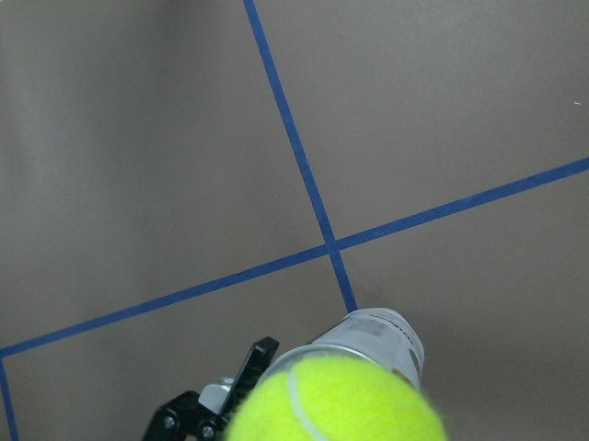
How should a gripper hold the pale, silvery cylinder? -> Grip it gently around its sides, since it could dent if squeezed too hard.
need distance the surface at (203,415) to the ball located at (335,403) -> about 3.1 in
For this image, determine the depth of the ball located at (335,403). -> about 4.9 in
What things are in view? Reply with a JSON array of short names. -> ["tennis ball", "silvery can-like cylinder", "black gripper parts", "surface with blue lines"]
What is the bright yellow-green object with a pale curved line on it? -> It is a tennis ball.
